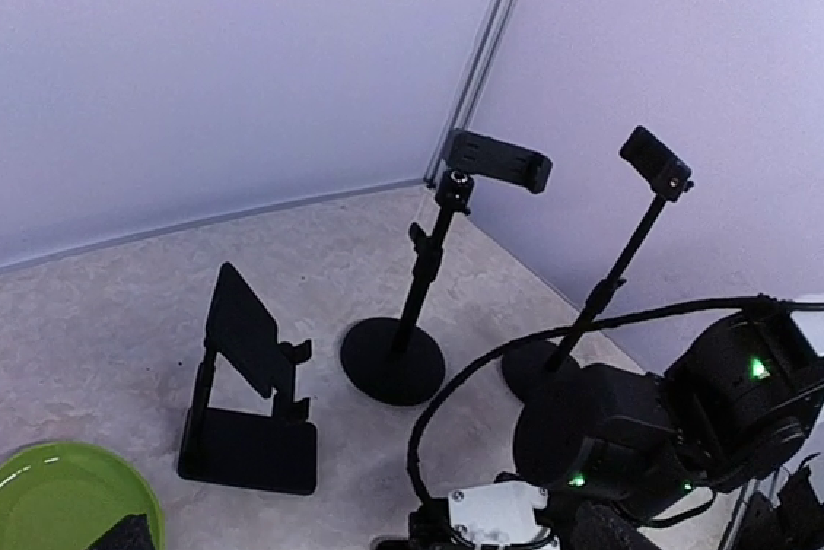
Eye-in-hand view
From the gripper's fingertips, is the green plate at 57,493 at most 6 inches away in a straight line? Reply YES or NO.
=> NO
Quick question: if the gripper goes left, does it move toward the stand at 245,450? Reply YES or NO.
=> YES
